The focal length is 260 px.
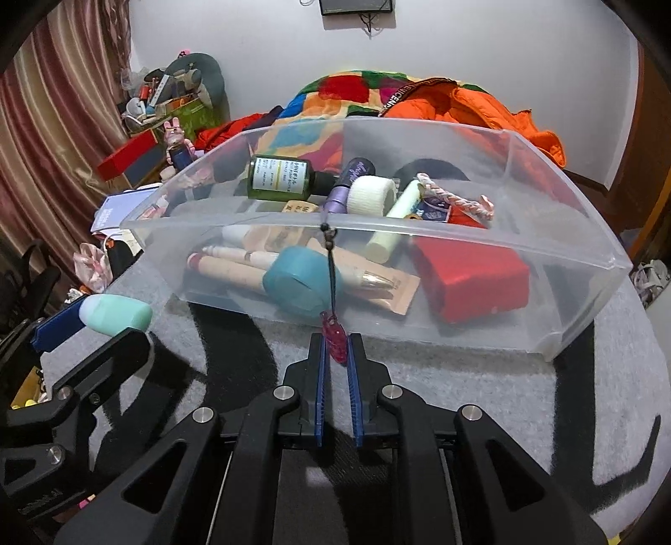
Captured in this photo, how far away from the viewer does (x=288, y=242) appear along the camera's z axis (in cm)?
9.1

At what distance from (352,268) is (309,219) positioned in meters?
0.023

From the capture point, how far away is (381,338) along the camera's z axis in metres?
0.132

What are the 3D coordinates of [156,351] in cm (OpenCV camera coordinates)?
(-11.4, 4.8, 13.8)

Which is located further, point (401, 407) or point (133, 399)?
point (133, 399)

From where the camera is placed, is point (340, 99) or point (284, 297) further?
point (340, 99)

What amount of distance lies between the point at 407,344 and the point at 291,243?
0.260 feet

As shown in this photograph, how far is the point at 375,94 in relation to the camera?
62.6cm

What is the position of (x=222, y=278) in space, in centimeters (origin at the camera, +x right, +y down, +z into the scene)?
(-5.5, 0.0, 12.4)

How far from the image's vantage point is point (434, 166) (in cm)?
19.7

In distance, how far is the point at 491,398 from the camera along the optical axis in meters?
0.099

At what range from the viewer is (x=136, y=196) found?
667mm

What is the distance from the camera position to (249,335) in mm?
142

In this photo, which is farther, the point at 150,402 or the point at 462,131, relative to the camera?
the point at 462,131

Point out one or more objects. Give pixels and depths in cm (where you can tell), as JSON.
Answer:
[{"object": "clear plastic bin", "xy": [461, 233]}, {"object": "pink charm", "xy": [334, 338], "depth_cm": 12.0}]

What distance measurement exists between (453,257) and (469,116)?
0.420 m

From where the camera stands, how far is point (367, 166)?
0.656ft

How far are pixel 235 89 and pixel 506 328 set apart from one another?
1993 millimetres
